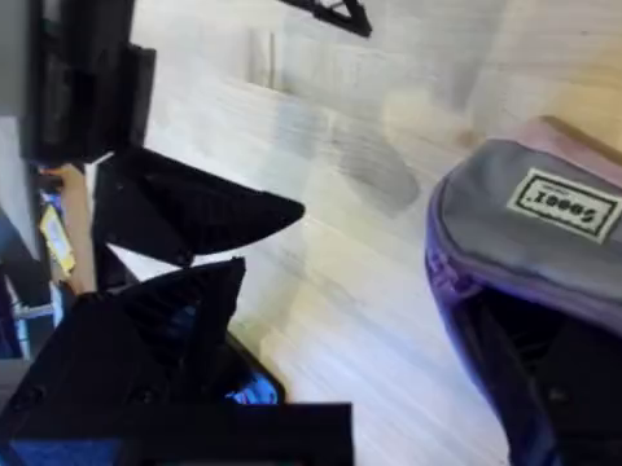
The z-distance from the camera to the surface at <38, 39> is 0.191 metres.
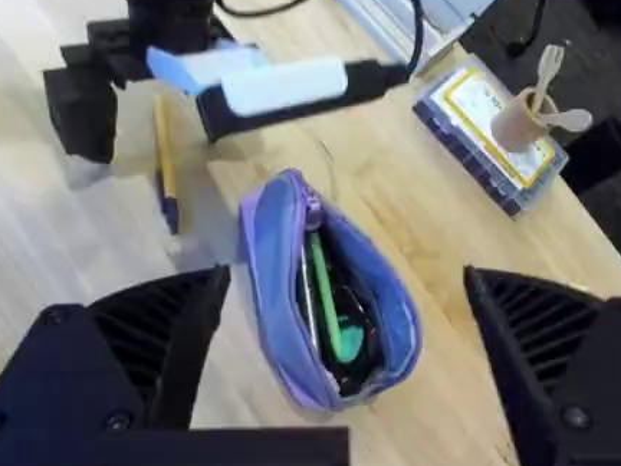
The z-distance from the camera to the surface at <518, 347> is 0.128 metres.
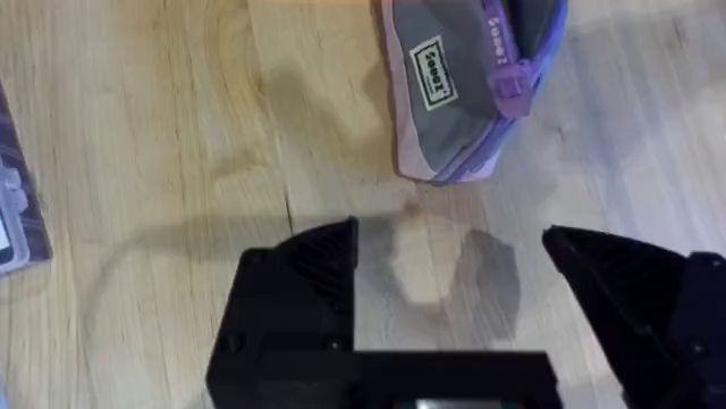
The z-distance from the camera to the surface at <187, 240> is 0.270 metres.
